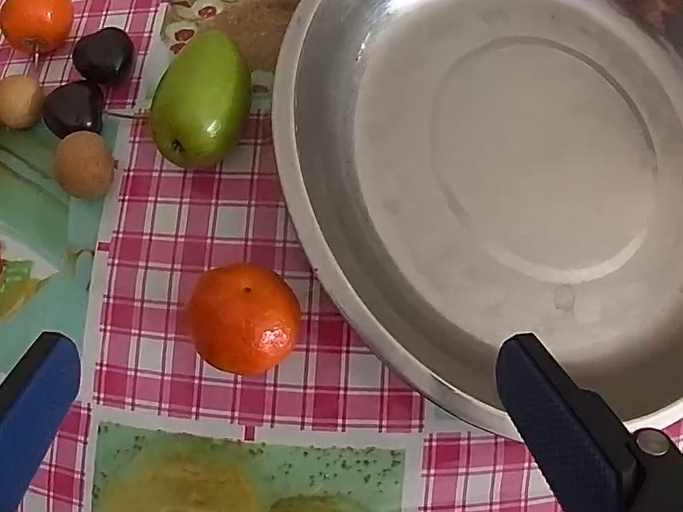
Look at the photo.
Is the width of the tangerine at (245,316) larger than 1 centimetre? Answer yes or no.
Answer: yes
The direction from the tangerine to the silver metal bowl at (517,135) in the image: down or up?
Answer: up
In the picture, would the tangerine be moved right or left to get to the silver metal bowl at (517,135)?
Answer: right
